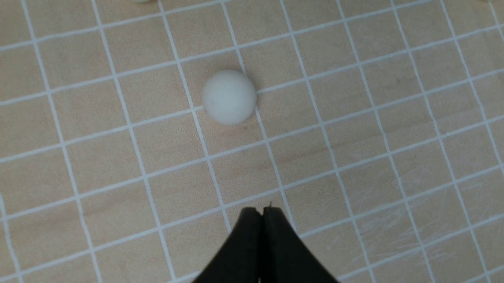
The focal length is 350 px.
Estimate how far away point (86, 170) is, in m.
0.256
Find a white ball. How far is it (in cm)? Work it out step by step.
Pixel: (230, 94)
Edges: (202, 97), (256, 97)
Apparent size = 256 − 202 = 54 px
True size ≈ 3.9 cm
Distance from the camera = focal length × true size ÷ apparent size = 350 × 3.9 ÷ 54 = 25.3 cm
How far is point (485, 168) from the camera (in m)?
0.307
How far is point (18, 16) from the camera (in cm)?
26.3
